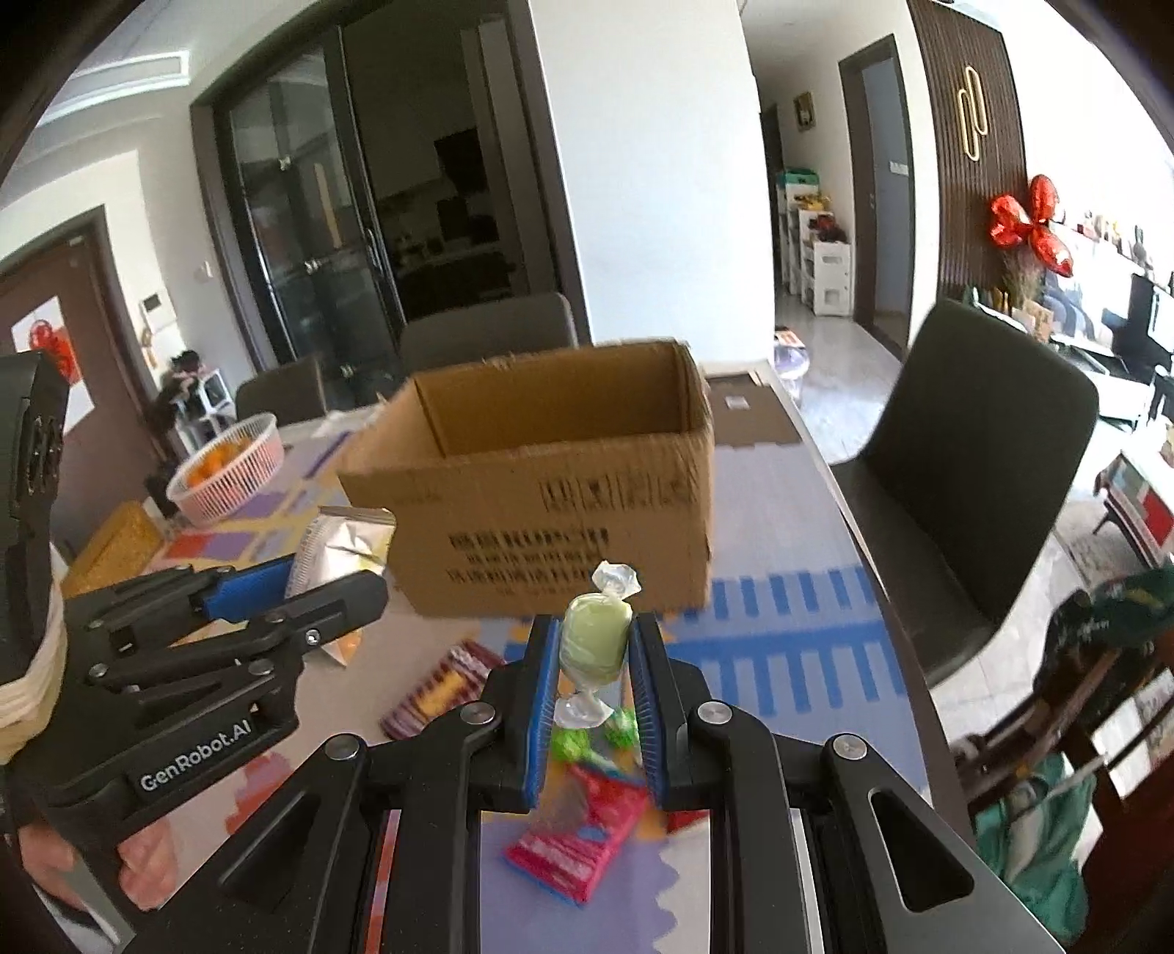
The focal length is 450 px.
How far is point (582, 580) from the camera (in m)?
0.298
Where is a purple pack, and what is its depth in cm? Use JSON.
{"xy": [439, 690], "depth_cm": 27.2}
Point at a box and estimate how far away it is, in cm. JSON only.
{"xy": [558, 514], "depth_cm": 25.8}
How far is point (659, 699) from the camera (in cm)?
8.1
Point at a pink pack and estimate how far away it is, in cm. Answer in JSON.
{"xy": [579, 837], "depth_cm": 19.0}
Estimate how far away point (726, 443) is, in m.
0.480
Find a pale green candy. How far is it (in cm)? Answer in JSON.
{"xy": [594, 639], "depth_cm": 11.9}
